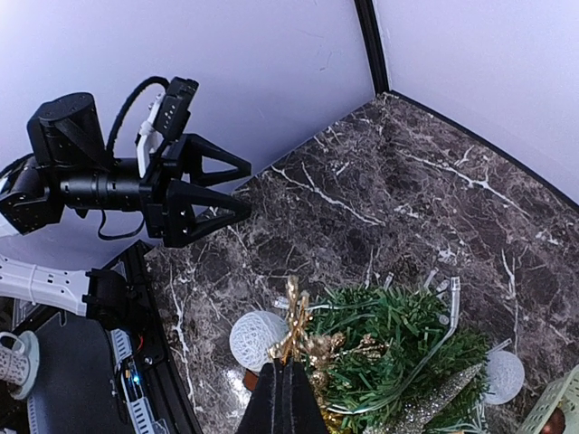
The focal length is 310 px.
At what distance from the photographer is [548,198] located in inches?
15.66

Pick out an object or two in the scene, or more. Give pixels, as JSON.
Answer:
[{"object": "gold glitter sprig", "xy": [294, 316]}]

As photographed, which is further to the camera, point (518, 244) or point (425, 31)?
point (425, 31)

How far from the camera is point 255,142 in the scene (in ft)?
2.25

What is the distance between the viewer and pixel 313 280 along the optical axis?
0.48 m

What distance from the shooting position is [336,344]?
0.14 m

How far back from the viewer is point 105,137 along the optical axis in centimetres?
51.0

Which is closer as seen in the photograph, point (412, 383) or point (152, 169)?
point (412, 383)

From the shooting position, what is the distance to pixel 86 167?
26.0 centimetres

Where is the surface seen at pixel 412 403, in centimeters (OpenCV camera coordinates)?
(6.1, 8.7, 11.8)

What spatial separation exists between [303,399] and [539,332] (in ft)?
1.42

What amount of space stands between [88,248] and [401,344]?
0.72m

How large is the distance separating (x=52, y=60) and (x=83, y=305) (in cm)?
41.3

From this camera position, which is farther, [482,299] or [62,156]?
[482,299]

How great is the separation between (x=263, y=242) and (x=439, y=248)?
0.30 meters

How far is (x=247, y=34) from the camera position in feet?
1.73

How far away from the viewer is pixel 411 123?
0.61 m

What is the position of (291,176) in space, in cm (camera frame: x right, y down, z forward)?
(2.2, -8.4, 63.3)
